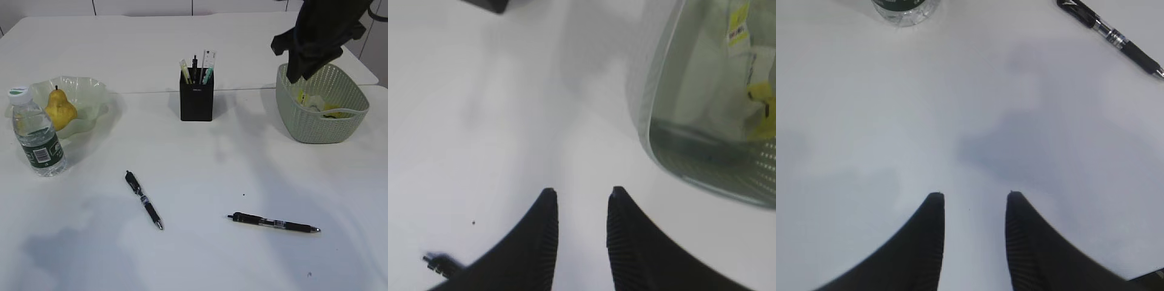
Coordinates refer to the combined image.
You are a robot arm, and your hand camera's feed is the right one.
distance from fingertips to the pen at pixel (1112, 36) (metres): 0.255
